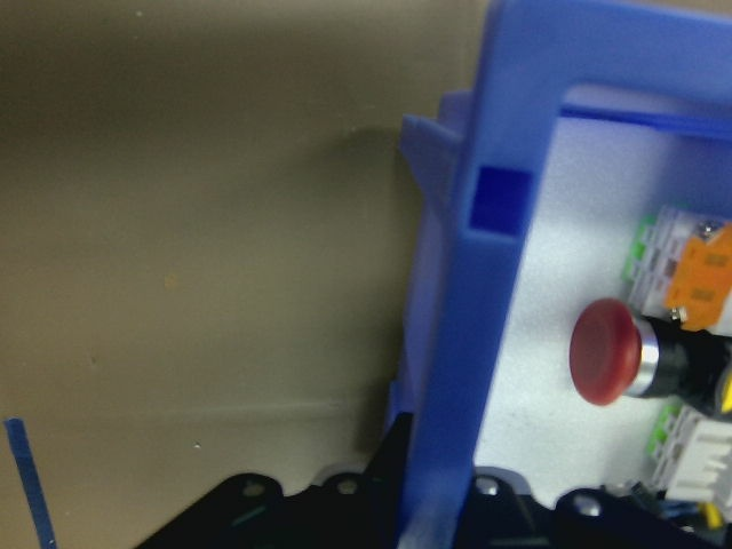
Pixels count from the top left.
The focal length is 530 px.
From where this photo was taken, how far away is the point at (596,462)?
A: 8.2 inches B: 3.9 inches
A

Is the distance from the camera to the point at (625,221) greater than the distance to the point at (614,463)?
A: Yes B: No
B

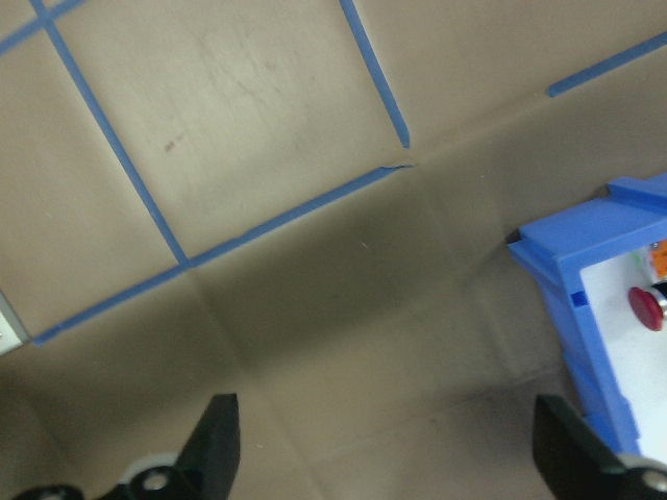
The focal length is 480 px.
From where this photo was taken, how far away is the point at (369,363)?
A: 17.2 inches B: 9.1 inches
A

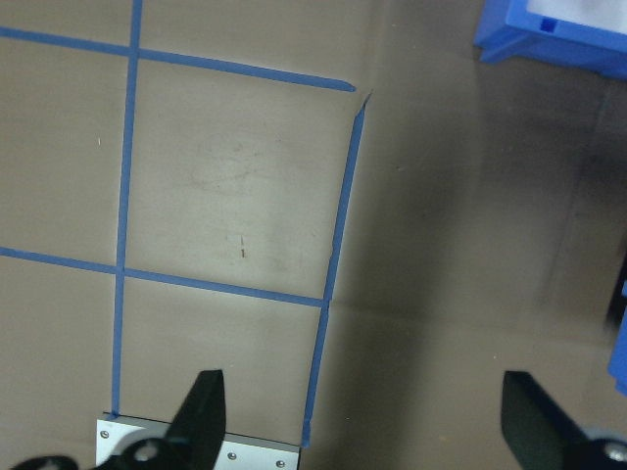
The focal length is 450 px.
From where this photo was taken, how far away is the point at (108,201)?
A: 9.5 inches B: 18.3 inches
B

